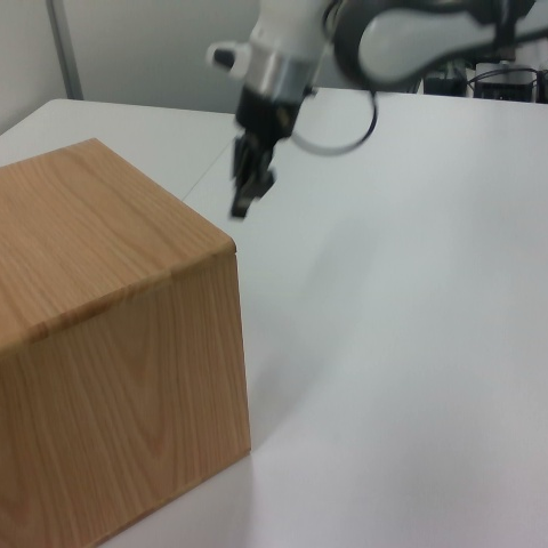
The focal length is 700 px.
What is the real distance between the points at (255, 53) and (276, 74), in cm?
3.6
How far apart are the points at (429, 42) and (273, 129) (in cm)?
21.2
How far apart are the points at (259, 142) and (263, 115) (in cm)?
3.6
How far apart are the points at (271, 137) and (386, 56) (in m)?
0.19
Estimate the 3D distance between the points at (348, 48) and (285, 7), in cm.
10.1
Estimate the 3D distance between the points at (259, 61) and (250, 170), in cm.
13.8
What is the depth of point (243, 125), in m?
0.83
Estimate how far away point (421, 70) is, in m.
0.70
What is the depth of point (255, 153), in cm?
84.4
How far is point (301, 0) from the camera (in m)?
0.74
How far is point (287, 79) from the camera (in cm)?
78.4
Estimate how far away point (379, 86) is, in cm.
70.9
